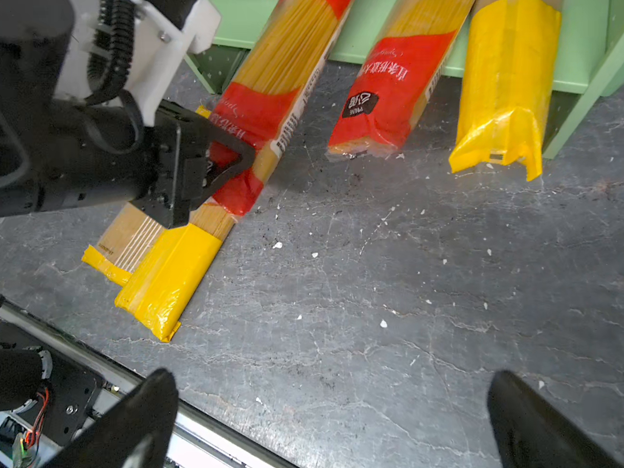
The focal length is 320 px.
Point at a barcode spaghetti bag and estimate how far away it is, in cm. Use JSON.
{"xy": [397, 77], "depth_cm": 27.6}
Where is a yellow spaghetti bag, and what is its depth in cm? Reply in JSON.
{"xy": [514, 31], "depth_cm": 27.2}
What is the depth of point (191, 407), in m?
0.367
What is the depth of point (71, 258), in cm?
47.5
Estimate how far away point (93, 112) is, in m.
0.180
